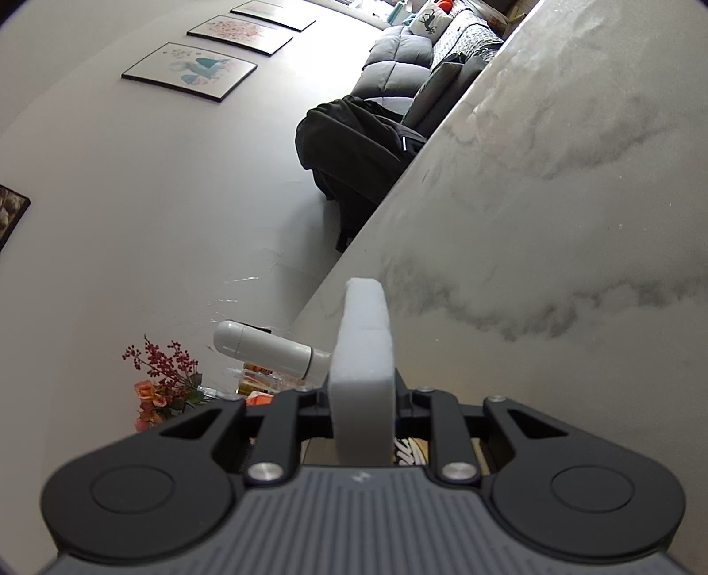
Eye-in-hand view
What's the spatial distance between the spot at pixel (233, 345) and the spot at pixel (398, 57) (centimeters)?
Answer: 246.6 centimeters.
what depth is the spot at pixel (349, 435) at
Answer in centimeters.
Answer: 8.6 centimeters.
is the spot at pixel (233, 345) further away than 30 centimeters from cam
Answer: Yep.
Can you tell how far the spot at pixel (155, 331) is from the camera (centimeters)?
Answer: 90.3 centimeters.
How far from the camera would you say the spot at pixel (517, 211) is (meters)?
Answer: 0.198 meters.
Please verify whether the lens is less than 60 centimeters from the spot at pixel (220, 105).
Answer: Nope.
